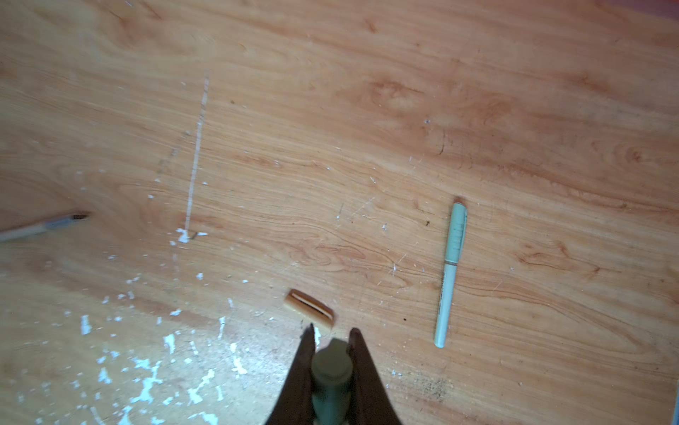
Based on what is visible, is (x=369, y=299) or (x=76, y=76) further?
(x=76, y=76)

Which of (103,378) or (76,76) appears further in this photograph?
(76,76)

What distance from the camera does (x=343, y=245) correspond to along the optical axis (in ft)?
0.856

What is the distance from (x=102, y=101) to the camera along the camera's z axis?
277 mm

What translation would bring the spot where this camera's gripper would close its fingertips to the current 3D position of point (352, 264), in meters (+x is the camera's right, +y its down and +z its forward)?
(0.021, 0.007, 0.164)

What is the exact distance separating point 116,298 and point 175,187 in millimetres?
131

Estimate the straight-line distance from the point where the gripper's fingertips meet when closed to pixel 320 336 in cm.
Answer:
17.9

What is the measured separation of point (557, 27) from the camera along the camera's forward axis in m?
0.271

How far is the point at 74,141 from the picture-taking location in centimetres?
27.5

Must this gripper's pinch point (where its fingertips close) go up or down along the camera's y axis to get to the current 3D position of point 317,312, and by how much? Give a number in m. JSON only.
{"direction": "down", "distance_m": 0.055}

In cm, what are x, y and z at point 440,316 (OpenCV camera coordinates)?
(11.3, 10.6, 24.7)

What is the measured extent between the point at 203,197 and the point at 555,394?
1.389ft

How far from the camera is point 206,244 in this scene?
10.41 inches

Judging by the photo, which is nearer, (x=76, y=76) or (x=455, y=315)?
(x=455, y=315)

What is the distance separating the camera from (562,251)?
25.5 cm

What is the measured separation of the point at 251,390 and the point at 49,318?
0.237 m

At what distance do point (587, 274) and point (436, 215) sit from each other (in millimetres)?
169

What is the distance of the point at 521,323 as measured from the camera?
0.828 feet

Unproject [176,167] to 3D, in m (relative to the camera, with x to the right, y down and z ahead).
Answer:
(-0.177, -0.042, 0.270)

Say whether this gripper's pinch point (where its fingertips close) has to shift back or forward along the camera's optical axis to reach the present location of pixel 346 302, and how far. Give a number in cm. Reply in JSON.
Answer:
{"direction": "forward", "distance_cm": 16.2}

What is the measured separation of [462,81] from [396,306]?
0.244 meters

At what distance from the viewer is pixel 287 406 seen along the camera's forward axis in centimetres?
6.1

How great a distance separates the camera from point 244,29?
278mm

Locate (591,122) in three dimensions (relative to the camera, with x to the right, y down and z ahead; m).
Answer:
(0.287, -0.087, 0.263)

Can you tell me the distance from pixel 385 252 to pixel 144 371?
0.945ft
